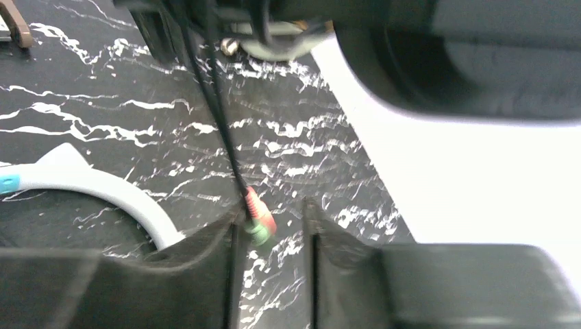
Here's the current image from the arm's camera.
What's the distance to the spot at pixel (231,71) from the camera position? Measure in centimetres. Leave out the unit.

48.4

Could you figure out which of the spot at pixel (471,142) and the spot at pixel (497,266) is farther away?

spot at pixel (471,142)

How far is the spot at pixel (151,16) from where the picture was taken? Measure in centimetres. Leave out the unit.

13.5

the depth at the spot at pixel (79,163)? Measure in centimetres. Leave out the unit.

27.5

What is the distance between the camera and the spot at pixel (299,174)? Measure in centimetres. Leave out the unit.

46.4

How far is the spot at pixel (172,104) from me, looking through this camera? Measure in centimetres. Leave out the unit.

38.0

